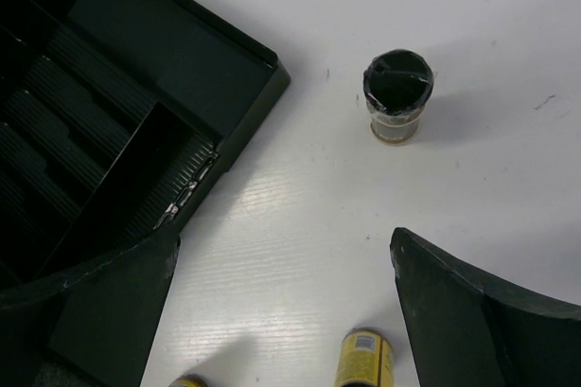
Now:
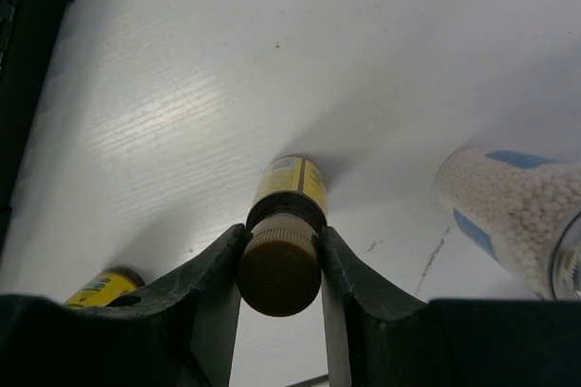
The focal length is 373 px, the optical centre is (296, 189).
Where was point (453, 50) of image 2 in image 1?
[511, 275]
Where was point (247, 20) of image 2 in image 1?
[349, 213]
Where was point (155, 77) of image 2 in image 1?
[269, 236]
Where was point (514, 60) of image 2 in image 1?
[565, 296]
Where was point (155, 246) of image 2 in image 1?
[229, 367]
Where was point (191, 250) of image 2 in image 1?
[258, 378]
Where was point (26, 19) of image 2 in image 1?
[199, 187]
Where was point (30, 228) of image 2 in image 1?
hidden
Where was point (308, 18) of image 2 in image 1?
[397, 223]
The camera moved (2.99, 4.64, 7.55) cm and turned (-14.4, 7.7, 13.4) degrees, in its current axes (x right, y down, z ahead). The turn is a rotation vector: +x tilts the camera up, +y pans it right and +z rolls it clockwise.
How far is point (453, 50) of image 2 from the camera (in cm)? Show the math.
Same point in image 1: (511, 275)
Lens distortion: small
Corrected for the turn = (511, 275) rotated by (14.4, -7.7, -13.4) degrees = (450, 136)
Shift in y = 136 - 50 = 86 px
Pixels from centre = 136 - 189 = -53 px
Depth = (focal length · move down - pixels from centre · move ahead) / shift = (373 · 4.64 - (-53) · 7.55) / 86 = (1730.72 - (-400.15)) / 86 = 2130.87 / 86 = 24.8 cm
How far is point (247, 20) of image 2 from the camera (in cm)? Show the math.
Same point in image 1: (349, 213)
Lens distortion: small
Corrected for the turn = (349, 213) rotated by (14.4, -7.7, -13.4) degrees = (292, 112)
Shift in y = 112 - 20 = 92 px
Pixels from centre = 112 - 189 = -77 px
Depth = (focal length · move down - pixels from centre · move ahead) / shift = (373 · 4.64 - (-77) · 7.55) / 92 = (1730.72 - (-581.35)) / 92 = 2312.07 / 92 = 25.1 cm
